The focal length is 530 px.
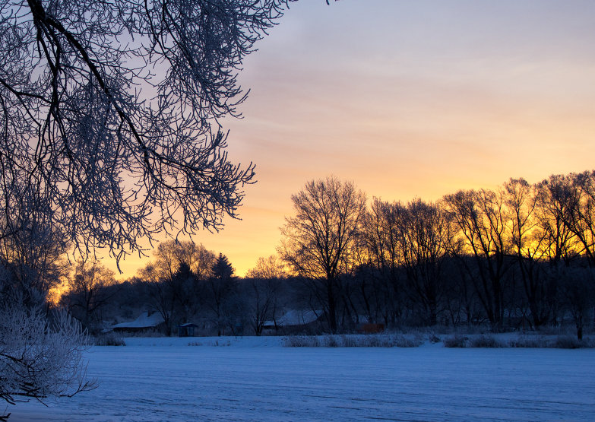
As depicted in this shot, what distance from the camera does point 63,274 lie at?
784 centimetres

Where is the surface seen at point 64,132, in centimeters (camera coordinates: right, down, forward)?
(-244, -82, 530)

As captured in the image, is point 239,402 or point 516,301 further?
point 516,301

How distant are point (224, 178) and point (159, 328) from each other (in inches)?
2715

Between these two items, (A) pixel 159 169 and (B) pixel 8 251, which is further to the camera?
(B) pixel 8 251

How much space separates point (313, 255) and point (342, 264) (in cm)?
251

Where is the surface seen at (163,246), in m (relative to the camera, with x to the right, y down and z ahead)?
(-16.73, 4.45, 64.65)

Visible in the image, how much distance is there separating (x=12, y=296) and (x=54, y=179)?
8.23ft

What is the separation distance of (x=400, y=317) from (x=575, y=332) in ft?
88.0

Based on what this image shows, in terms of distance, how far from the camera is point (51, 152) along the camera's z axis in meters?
5.35

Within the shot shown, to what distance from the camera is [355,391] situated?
9.98m

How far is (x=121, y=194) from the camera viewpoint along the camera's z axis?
5165 mm

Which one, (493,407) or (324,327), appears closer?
(493,407)

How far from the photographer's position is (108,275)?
5052 centimetres

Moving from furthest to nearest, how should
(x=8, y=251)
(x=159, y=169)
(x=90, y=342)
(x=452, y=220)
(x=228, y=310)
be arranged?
(x=228, y=310), (x=452, y=220), (x=90, y=342), (x=8, y=251), (x=159, y=169)

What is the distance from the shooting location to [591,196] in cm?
4173

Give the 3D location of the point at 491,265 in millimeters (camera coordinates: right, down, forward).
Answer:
(16730, 4720, 47599)

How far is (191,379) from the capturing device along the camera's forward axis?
1246 centimetres

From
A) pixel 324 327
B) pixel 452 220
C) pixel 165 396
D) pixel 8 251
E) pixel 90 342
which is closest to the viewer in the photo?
pixel 8 251

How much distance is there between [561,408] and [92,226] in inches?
284

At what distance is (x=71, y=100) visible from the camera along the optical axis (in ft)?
17.7

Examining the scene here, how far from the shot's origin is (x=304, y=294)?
5852 centimetres

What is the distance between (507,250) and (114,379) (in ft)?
138
